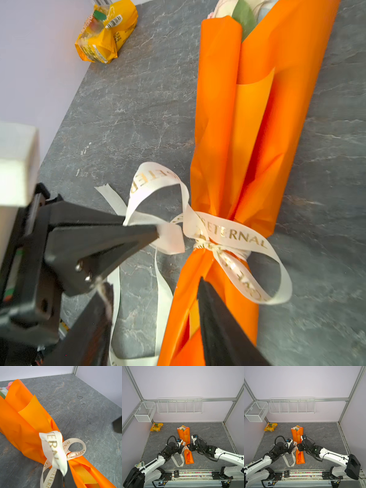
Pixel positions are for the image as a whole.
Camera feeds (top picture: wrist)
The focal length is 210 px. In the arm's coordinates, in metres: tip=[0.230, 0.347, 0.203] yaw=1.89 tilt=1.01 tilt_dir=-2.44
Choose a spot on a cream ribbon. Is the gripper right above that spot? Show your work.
Cream ribbon: at (233, 235)
Spot straight below the gripper: (224, 285)
Error right in the picture ≈ 0.015 m
Error up in the picture ≈ 0.042 m
Picture right, in the arm's axes = (cos(yaw), sin(yaw)) = (cos(1.89), sin(1.89)) = (-0.314, 0.949)
Picture up, in the arm's axes = (-sin(yaw), cos(yaw)) = (-0.949, -0.314)
Move = error right × picture right + error up × picture up = 0.015 × (-0.314, 0.949) + 0.042 × (-0.949, -0.314) = (-0.045, 0.001) m
Goal = tip + move = (0.230, 0.347) + (-0.045, 0.001) = (0.185, 0.348) m
Distance to move = √((-0.045)² + 0.001²) = 0.045 m
Lined up (within 0.02 m)? 0.045 ≥ 0.02, so no
